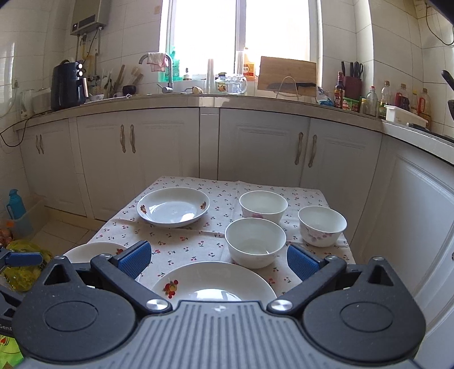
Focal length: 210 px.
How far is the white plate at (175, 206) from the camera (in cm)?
51.6
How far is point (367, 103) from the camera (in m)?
0.867
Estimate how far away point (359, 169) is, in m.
0.824
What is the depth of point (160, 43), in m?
1.159
